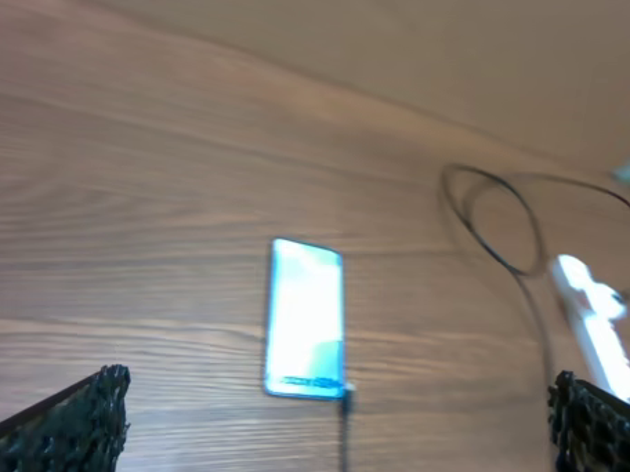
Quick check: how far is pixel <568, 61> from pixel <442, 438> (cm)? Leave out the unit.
58.2

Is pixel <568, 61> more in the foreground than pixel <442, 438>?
No.

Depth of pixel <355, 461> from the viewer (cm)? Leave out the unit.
40.1

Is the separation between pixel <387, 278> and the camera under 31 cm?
No.

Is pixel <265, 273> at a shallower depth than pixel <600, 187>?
Yes.

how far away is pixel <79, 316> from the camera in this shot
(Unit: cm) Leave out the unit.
36.1

